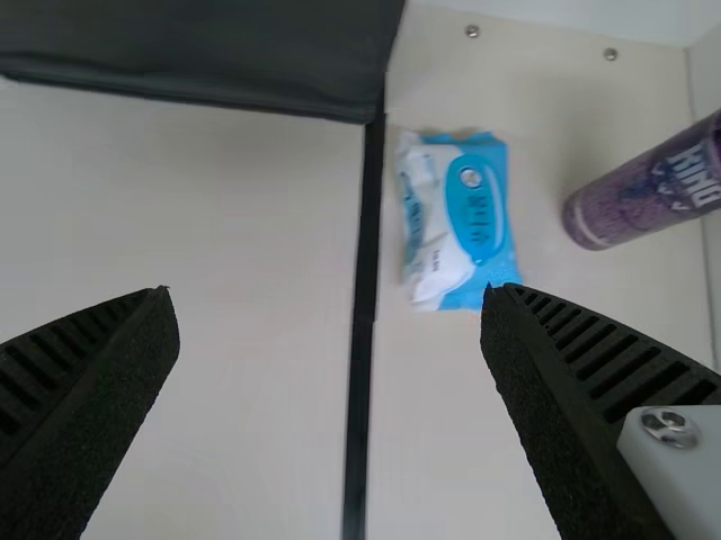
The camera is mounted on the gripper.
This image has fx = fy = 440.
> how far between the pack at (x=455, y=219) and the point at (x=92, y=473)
26.9 centimetres
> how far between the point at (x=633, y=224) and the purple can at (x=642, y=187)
3.3 centimetres
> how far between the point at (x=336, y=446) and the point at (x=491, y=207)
20.7 centimetres
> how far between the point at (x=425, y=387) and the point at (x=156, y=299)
26.9 centimetres
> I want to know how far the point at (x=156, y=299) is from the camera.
10.5 centimetres
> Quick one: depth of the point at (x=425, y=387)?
34.1 centimetres
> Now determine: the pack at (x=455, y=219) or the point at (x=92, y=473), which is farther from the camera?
the pack at (x=455, y=219)
